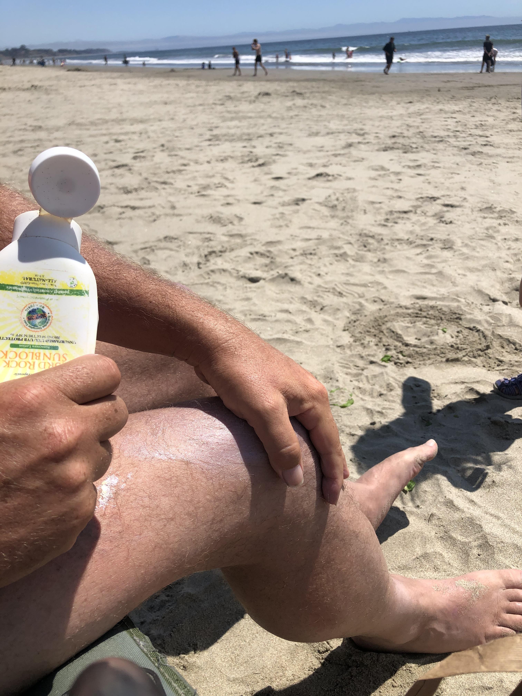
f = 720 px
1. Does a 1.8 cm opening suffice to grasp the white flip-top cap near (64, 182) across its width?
No
